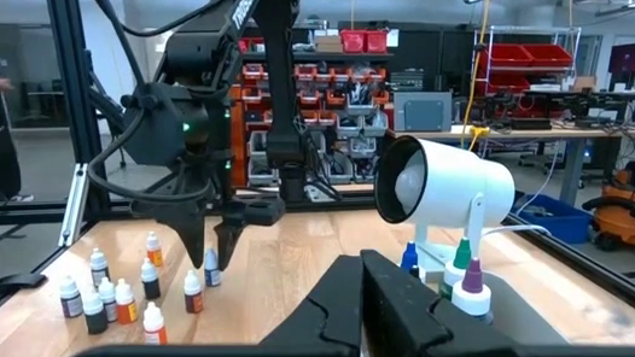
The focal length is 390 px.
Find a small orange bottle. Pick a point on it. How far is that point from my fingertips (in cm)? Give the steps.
Where the fingertips would meet: at (360, 263), depth ≈ 10.9 cm
Small orange bottle: at (124, 297), depth ≈ 40.9 cm
Forward = object depth - fingertip depth = 40.9 - 10.9 = 30.0 cm
Right of the fingertips ≈ -21.9 cm
Down from the fingertips ≈ 8.7 cm
Straight-line distance = sqrt(forward^2 + right^2 + down^2) = sqrt(30.0^2 + (-21.9)^2 + 8.7^2) = 38.1 cm
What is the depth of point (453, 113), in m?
2.401
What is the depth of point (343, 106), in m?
2.302
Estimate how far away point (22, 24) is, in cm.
441.2
